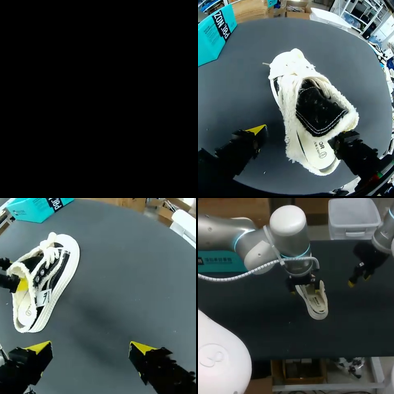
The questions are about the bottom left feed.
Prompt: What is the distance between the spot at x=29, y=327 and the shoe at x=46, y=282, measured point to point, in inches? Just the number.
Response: 4.0

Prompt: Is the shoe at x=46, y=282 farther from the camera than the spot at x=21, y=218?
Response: no

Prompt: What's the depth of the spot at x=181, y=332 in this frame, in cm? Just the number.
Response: 20.1

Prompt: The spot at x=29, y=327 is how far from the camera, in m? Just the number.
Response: 0.189

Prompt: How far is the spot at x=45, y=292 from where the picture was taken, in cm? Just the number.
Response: 20.4

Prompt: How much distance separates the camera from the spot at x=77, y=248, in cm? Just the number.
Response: 24.5

